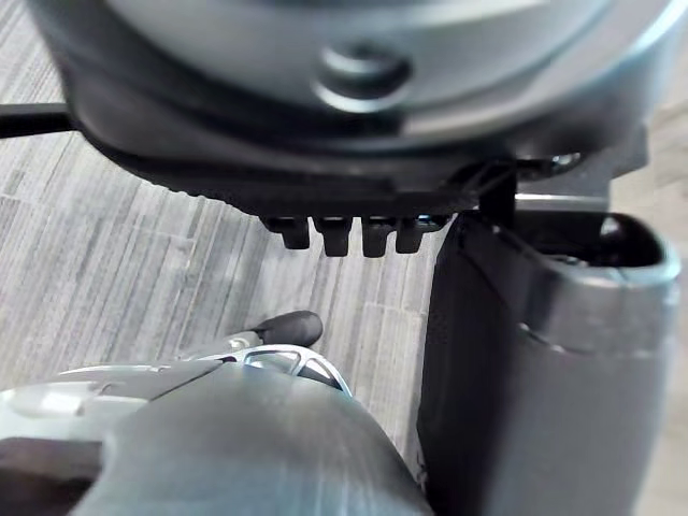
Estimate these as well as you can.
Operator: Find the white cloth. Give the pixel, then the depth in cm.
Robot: no white cloth in view
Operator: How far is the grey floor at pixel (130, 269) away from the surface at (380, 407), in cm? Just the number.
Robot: 47.7
